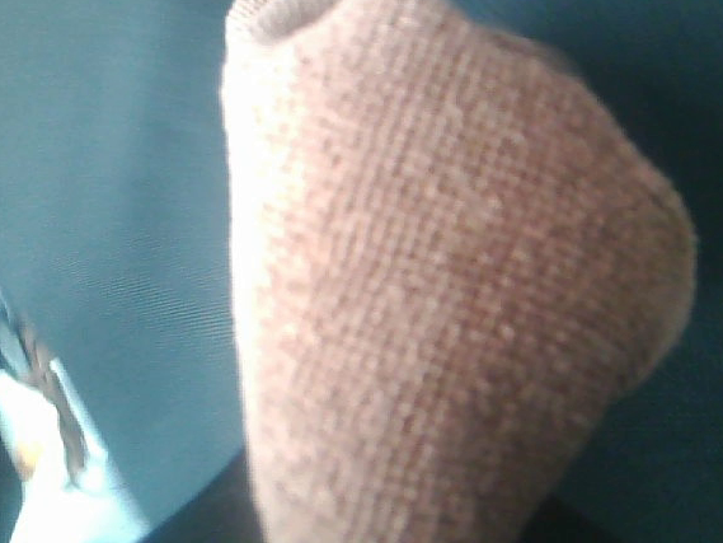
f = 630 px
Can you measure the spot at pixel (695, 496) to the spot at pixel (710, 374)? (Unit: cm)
2.9 centimetres

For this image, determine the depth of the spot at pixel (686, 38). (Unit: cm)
13.9 centimetres

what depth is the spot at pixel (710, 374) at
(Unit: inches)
5.7 inches

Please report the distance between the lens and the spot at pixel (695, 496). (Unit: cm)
14.9 centimetres

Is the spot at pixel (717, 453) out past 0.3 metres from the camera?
no

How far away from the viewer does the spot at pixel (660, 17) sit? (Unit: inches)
5.6 inches

